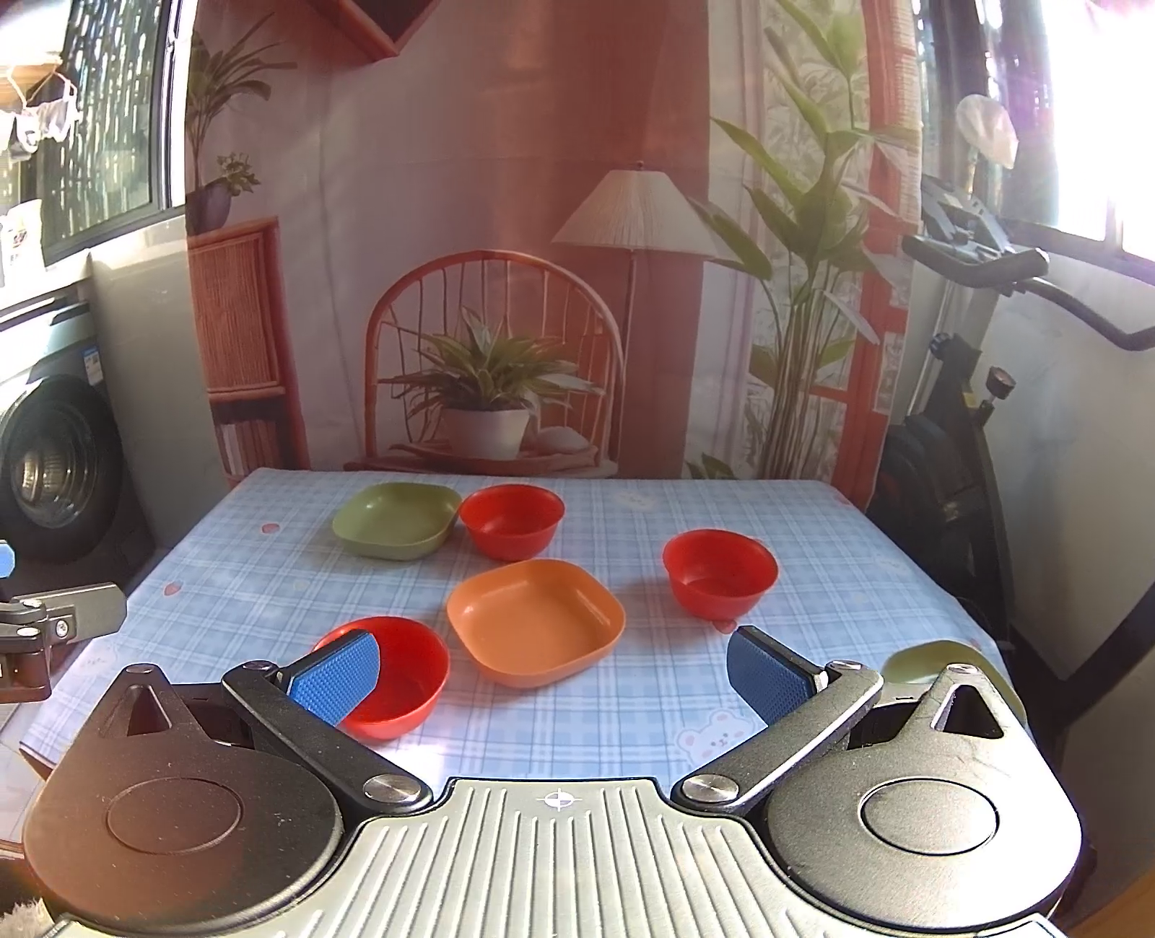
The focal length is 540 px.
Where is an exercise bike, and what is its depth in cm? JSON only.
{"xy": [961, 405], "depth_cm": 74.0}
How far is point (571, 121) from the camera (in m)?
0.619
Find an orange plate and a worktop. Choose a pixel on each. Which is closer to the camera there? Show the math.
Orange plate: pixel (536, 621), depth ≈ 50.2 cm
Worktop: pixel (650, 708), depth ≈ 41.5 cm
Compare the depths: 41.5 < 50.2
Closer: worktop
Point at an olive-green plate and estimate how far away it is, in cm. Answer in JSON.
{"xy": [398, 520], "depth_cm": 65.6}
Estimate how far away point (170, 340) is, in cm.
111.3
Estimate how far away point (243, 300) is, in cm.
73.6
